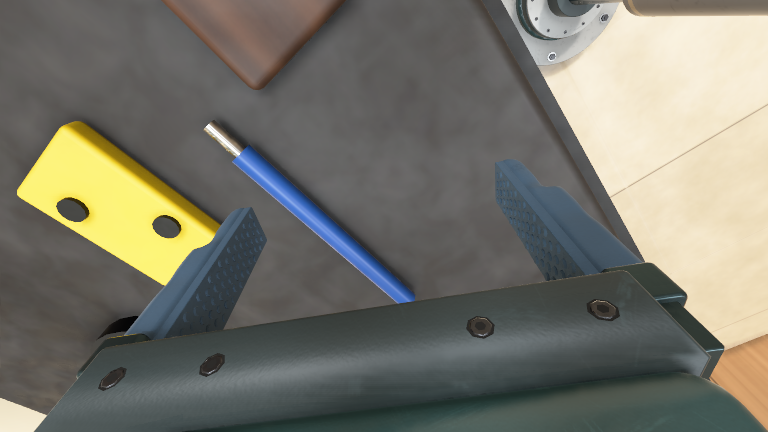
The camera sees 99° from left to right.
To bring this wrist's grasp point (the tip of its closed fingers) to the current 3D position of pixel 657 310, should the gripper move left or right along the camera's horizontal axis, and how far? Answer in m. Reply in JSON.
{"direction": "right", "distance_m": 0.050}

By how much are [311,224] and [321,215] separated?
0.039 ft

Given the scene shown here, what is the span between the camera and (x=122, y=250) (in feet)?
0.982

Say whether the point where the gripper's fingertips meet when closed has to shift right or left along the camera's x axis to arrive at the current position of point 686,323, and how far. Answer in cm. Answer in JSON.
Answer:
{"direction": "right", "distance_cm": 6.5}

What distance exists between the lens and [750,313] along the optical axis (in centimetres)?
171.4

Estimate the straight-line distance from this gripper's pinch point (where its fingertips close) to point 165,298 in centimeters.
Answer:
8.7

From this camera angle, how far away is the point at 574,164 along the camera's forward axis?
29.3 cm

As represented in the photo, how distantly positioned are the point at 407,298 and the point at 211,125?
0.239 metres

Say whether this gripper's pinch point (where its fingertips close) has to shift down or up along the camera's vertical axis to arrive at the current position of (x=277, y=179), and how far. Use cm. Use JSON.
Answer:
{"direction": "up", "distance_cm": 2.4}

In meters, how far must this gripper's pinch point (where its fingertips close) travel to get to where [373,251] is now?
0.185

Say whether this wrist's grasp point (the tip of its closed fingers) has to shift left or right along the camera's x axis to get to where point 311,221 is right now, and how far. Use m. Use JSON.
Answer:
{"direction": "left", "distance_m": 0.059}

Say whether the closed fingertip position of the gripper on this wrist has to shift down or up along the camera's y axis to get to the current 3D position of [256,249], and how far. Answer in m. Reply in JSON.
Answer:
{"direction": "down", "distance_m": 0.021}

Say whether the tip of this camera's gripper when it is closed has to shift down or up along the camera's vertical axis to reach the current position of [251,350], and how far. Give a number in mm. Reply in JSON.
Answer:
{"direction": "down", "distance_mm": 32}

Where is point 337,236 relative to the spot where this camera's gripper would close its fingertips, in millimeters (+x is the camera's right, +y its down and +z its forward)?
(-38, 25, 149)

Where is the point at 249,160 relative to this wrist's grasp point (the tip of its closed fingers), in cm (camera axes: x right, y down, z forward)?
(-10.2, -3.8, 10.8)

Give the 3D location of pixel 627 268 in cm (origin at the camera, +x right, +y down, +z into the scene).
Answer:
(5.7, 1.2, 7.7)

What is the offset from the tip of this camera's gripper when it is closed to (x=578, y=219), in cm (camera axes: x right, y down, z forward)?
(6.2, 0.7, -5.5)

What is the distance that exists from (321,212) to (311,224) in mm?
14

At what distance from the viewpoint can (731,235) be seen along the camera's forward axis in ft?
4.758

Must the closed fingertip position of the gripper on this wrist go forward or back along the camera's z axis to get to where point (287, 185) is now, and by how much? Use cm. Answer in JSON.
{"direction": "forward", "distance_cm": 12.5}
